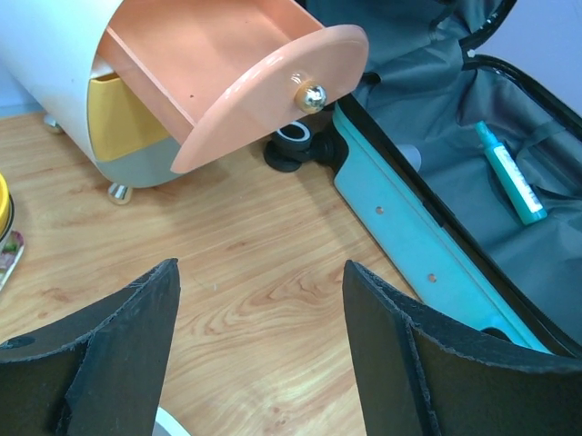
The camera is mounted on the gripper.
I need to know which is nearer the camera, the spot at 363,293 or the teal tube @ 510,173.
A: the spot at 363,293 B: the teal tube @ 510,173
A: the spot at 363,293
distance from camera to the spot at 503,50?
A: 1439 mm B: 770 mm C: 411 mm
B: 770 mm
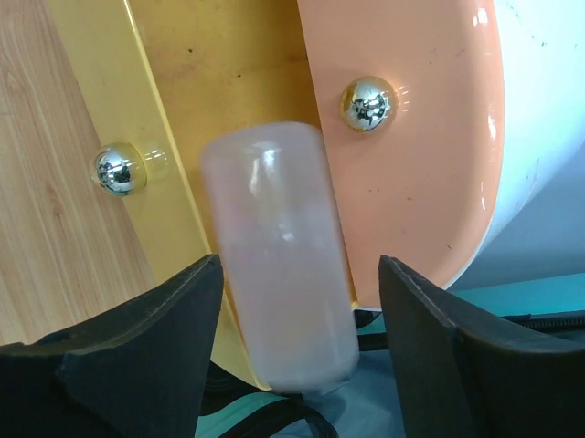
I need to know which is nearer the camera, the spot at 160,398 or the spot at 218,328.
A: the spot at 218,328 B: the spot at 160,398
B: the spot at 160,398
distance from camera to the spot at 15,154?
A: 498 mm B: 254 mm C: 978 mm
B: 254 mm
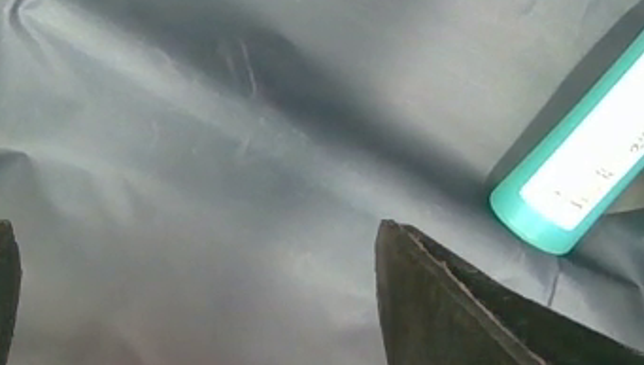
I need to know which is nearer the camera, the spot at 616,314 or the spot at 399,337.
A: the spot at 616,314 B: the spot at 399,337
B: the spot at 399,337
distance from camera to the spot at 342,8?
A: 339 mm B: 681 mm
A: 339 mm
